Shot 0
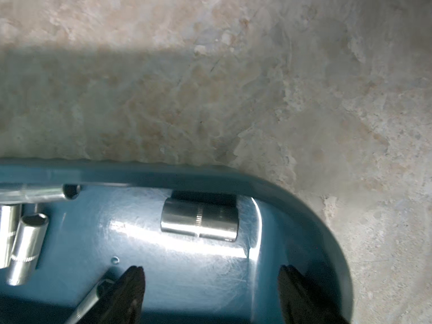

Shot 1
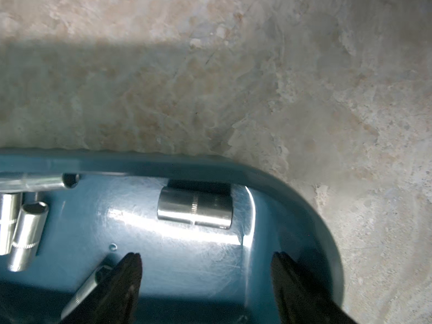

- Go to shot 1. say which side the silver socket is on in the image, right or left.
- left
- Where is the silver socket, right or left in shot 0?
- left
